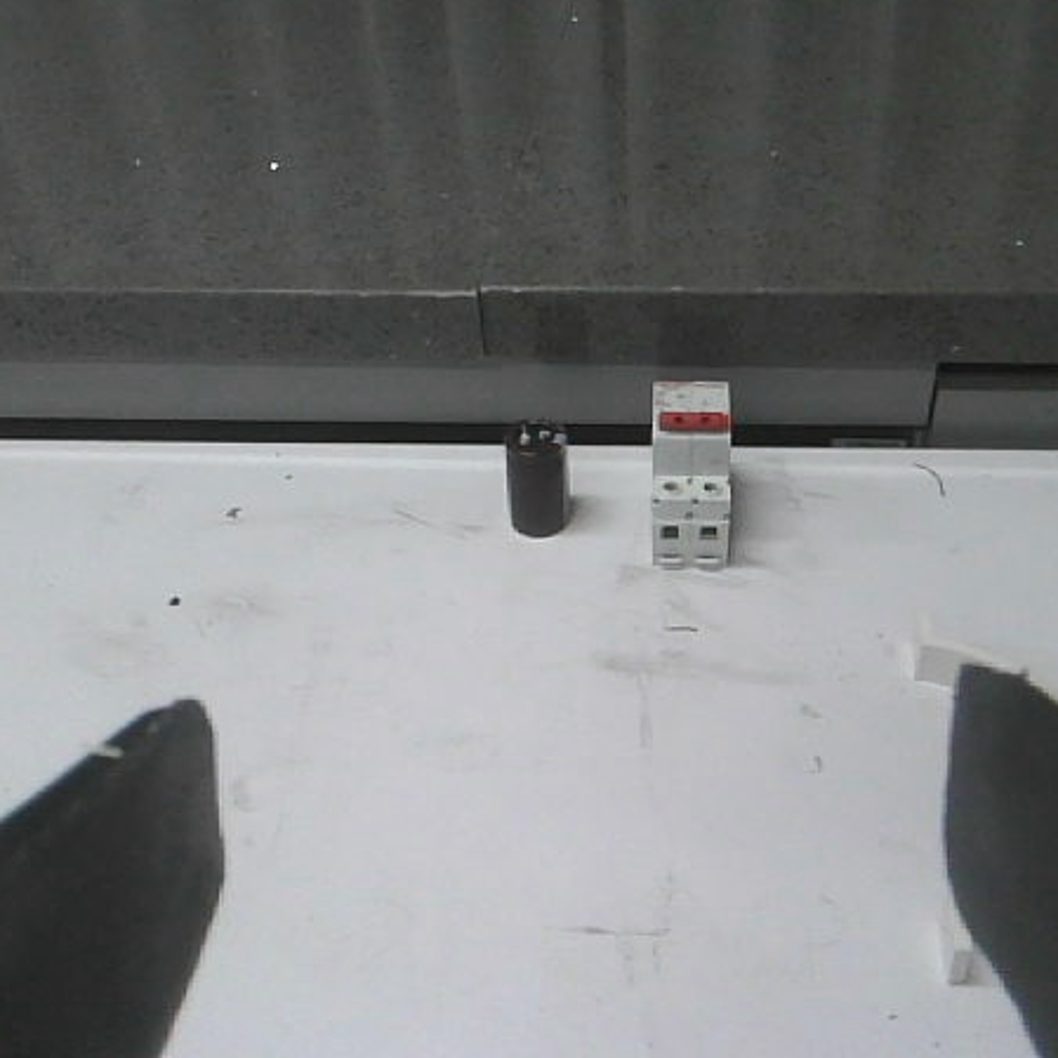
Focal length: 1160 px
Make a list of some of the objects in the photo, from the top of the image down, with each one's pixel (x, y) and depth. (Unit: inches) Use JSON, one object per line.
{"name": "white circuit breaker", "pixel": [691, 420], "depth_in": 20.5}
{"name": "small red object", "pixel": [672, 420], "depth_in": 20.6}
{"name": "black cylinder", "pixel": [538, 486], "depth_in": 21.7}
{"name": "white plastic block", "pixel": [934, 663], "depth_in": 19.0}

